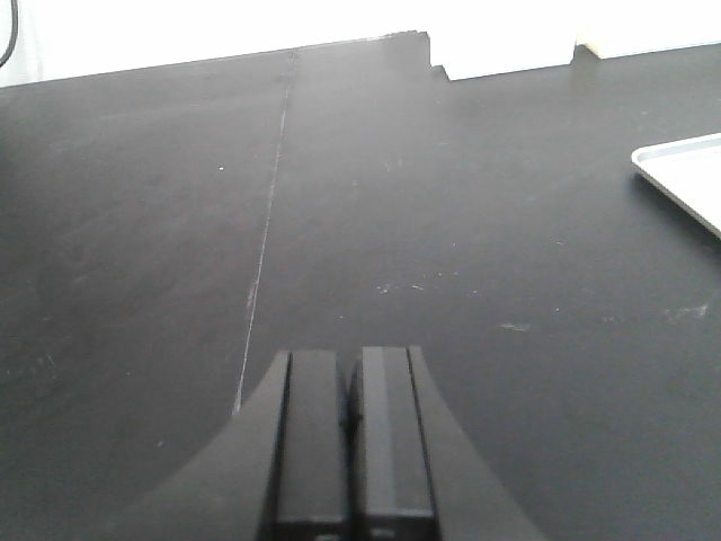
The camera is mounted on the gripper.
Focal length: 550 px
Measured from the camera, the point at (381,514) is 70 mm away.
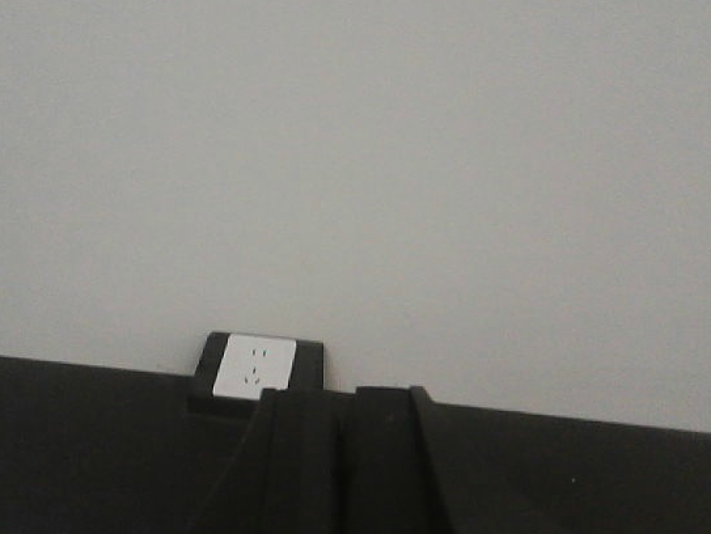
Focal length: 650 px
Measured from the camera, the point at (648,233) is 731 mm away.
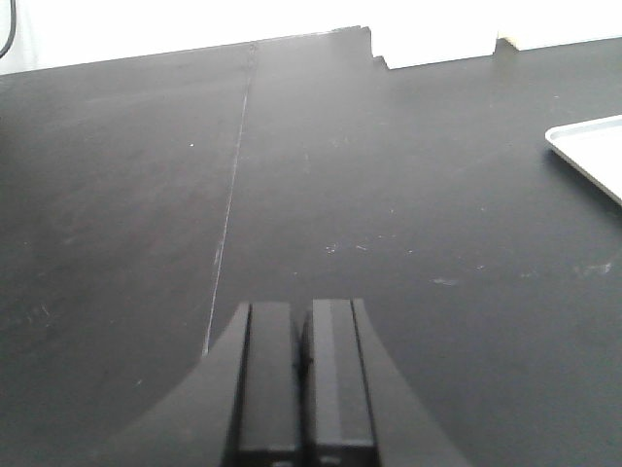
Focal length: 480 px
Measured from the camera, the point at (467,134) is 433 mm away.
